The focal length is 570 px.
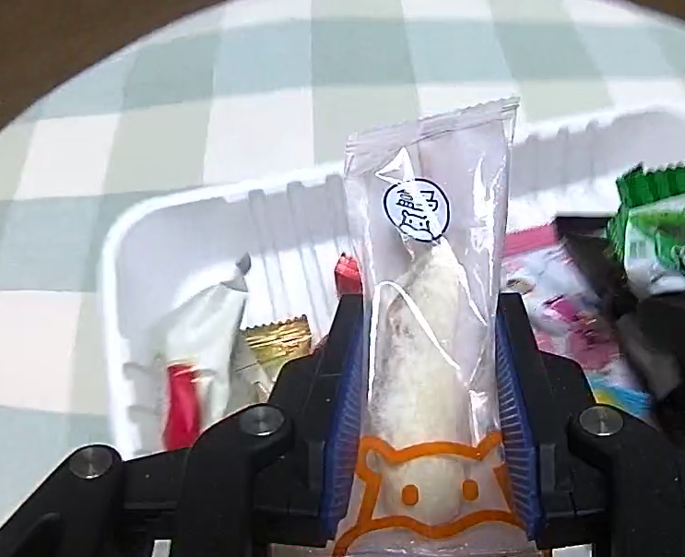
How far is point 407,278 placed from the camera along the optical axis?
127 millimetres

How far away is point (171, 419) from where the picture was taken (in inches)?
6.31

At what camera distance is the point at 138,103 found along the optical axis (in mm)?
297

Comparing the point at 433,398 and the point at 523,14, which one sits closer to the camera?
the point at 433,398

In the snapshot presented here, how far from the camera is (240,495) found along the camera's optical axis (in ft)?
0.236

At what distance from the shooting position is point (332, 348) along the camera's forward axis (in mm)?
108

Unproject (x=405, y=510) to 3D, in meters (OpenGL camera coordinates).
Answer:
(0.011, -0.046, -0.106)

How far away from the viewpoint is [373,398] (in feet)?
0.386

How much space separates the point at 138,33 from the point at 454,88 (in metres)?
0.959

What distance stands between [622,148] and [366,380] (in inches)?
8.16

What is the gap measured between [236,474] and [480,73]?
0.897 feet

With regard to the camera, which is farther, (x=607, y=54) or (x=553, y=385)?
(x=607, y=54)

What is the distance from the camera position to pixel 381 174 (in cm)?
14.1

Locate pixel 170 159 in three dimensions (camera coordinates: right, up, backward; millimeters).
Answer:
(-88, 57, -277)

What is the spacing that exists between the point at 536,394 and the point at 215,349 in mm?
103

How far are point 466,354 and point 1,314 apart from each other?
0.744 ft

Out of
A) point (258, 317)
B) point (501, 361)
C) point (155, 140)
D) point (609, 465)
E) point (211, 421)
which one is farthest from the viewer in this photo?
point (155, 140)

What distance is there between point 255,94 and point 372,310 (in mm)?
203

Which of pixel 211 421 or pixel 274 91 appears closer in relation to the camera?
pixel 211 421

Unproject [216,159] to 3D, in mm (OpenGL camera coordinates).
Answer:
(-63, 57, -275)

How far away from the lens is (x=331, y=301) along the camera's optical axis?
0.783 feet

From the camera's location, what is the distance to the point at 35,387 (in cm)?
22.5

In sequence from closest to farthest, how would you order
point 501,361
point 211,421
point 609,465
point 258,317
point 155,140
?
point 609,465
point 501,361
point 211,421
point 258,317
point 155,140
